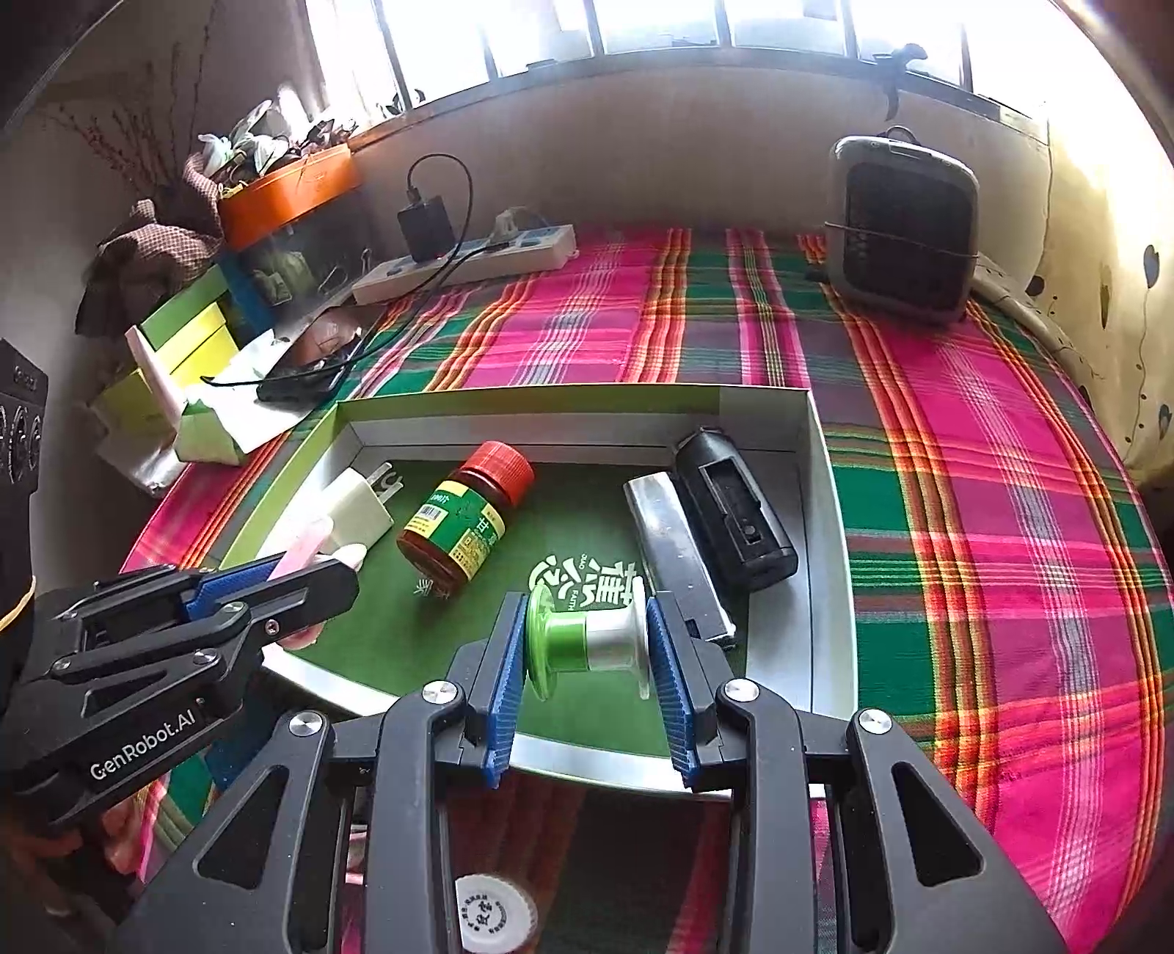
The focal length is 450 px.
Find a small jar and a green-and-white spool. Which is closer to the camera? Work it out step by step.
Small jar: pixel (458, 525), depth: about 15.4 cm
Green-and-white spool: pixel (588, 641), depth: about 10.7 cm
Compare the depths: 10.7 < 15.4
Answer: green-and-white spool
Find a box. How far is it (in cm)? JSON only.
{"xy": [588, 439], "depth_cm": 20.1}
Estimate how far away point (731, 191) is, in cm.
39.2
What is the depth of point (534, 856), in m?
0.102
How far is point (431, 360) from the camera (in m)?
0.298
